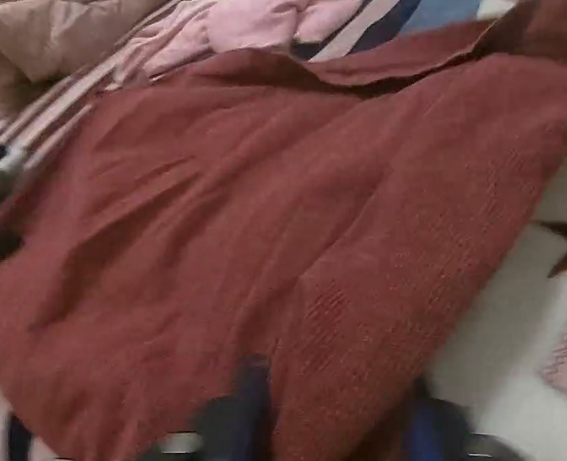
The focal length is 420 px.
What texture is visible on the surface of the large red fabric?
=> The red fabric has a fine, ribbed or woven texture.
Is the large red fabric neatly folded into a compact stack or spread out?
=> Spread out, with some creases
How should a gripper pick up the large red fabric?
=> It should pinch the fabric gently at an edge and lift slowly, so that the items around it are not dragged along.
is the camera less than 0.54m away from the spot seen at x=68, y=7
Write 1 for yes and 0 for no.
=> 0
